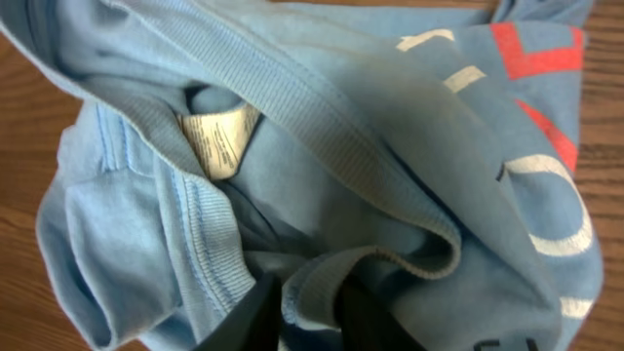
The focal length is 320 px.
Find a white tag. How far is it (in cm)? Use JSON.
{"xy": [217, 132], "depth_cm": 12.3}
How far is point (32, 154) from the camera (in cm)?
22.1
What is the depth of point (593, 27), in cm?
13.8
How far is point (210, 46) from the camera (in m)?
0.110
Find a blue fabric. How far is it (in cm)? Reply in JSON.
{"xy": [402, 186], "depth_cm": 9.9}
